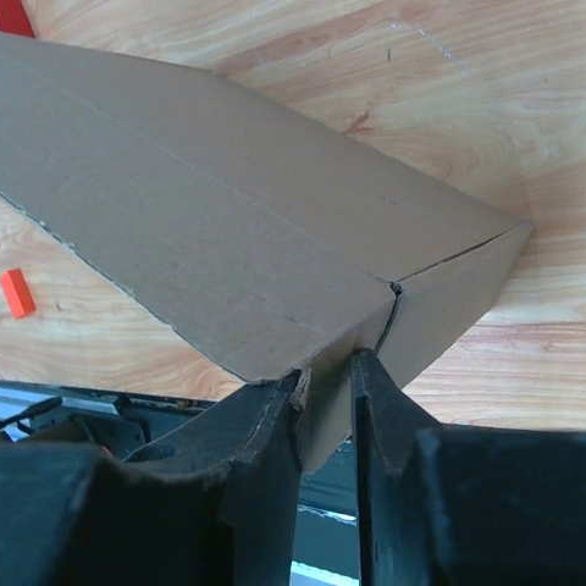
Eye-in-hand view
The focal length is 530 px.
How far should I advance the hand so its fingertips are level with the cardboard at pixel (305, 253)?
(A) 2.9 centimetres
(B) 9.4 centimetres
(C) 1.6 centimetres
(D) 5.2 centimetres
A
